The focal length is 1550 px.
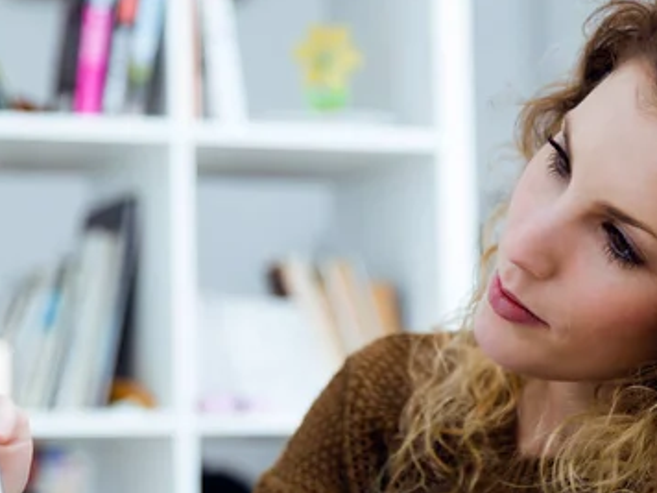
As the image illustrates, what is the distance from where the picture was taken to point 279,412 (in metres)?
2.50

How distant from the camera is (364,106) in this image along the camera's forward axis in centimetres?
283

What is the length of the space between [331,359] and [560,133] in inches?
57.2

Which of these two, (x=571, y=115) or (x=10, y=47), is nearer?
(x=571, y=115)

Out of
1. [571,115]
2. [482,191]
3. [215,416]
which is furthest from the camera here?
[482,191]

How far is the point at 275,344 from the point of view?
2549 mm

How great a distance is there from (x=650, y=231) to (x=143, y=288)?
5.11 feet

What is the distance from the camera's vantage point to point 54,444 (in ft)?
8.71

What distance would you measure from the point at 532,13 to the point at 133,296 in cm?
112

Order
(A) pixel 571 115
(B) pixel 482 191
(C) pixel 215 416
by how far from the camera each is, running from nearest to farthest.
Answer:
(A) pixel 571 115 < (C) pixel 215 416 < (B) pixel 482 191

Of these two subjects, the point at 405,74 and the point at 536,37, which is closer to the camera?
the point at 405,74

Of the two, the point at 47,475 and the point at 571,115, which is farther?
the point at 47,475

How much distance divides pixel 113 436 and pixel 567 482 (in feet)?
4.74

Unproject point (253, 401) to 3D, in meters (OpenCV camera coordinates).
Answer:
(-0.12, 0.25, 2.50)

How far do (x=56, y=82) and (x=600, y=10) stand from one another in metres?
1.42

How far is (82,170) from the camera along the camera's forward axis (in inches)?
108

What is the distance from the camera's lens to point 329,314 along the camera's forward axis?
2.60m

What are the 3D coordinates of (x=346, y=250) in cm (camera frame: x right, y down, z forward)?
(3, 1, 288)

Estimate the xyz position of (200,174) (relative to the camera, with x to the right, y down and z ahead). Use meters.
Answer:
(-0.23, -0.13, 2.80)

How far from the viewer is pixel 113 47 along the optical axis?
8.10 feet

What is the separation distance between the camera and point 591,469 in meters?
1.07

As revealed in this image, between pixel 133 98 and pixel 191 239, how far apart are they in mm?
254

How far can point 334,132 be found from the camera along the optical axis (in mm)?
2532
